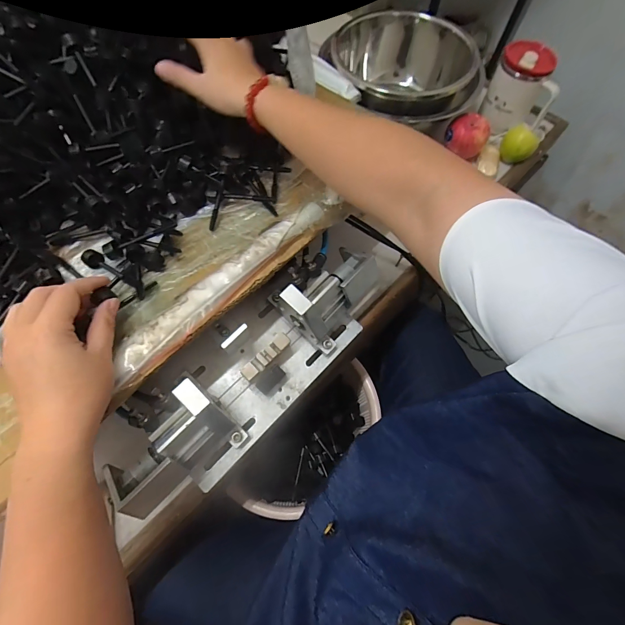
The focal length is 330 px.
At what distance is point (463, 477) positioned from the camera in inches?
8.37

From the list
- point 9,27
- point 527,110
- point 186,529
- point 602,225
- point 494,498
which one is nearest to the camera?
point 494,498

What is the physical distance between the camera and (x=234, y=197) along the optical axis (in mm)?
415

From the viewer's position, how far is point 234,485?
55.2 cm

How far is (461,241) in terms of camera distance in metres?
0.239

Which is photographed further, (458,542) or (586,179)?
(586,179)

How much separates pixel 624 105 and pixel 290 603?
1.331 m

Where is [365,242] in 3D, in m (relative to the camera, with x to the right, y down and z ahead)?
(0.086, -0.112, 0.529)

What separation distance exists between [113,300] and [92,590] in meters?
0.226

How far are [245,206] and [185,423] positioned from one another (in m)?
0.262

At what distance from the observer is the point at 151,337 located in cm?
31.5

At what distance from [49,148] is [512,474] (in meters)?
0.550

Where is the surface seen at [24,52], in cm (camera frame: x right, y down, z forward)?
(-32.9, -29.8, 37.6)

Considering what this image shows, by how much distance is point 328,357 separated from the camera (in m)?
0.434

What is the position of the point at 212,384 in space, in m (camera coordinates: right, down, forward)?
(-0.123, 0.089, 0.406)

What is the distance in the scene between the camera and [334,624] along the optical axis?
0.735 ft

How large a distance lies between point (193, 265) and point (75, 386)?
16.4 centimetres

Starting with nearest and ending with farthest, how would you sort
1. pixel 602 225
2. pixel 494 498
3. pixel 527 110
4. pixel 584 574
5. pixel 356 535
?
pixel 584 574 → pixel 494 498 → pixel 356 535 → pixel 527 110 → pixel 602 225

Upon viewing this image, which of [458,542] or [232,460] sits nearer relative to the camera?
[458,542]

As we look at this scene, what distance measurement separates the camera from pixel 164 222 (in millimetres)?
377

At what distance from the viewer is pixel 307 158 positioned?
347mm

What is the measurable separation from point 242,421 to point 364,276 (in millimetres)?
236

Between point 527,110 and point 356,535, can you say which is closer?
point 356,535
